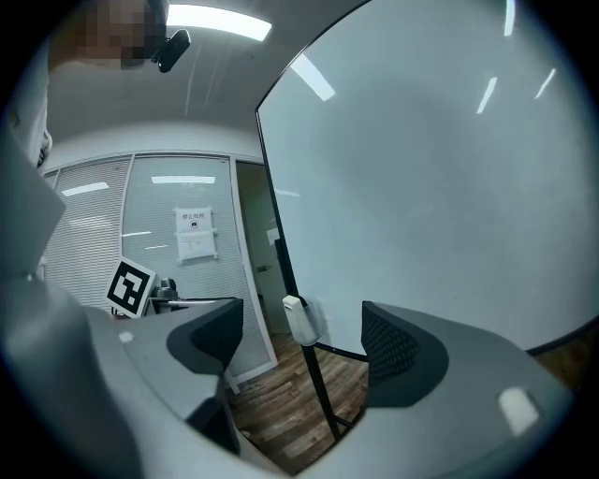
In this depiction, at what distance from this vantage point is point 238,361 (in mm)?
1001

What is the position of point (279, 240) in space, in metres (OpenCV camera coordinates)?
(-0.058, 0.012, 0.407)

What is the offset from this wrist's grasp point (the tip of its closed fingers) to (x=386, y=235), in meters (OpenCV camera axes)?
(0.145, -0.055, 0.099)

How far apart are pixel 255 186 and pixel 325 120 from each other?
1523 millimetres

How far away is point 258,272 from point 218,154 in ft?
4.62

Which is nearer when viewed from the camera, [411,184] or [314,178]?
[411,184]

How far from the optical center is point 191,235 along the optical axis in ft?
3.49

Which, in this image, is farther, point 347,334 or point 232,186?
point 232,186

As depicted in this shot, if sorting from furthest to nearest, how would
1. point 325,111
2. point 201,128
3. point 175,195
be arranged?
point 201,128 → point 175,195 → point 325,111

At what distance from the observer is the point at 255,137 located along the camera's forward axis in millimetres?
1710

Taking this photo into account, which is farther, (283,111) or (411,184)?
(283,111)

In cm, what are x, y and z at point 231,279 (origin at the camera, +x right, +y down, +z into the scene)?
(-62.1, 39.1, 119.6)

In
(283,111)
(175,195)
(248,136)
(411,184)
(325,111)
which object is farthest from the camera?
(248,136)

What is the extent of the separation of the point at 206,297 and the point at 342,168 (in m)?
1.34

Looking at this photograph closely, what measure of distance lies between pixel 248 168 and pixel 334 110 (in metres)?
1.64

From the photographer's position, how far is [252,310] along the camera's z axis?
1.23 meters

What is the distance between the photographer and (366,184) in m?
0.22

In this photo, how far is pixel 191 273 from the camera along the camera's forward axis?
1.00 meters

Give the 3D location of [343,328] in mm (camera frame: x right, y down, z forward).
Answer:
(99, 206, 276)

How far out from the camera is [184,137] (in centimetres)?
114.9

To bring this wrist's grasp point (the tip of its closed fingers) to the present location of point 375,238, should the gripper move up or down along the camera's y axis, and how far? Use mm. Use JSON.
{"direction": "up", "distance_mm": 51}

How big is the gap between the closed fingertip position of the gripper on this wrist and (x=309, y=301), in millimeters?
269

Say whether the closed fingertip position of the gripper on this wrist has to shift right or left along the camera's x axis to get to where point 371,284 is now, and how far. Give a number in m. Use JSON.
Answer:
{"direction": "right", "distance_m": 0.134}

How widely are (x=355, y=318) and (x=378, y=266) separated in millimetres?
125

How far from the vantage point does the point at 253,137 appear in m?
1.69

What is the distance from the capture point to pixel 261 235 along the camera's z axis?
1.55 meters

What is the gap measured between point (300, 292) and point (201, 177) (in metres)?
1.52
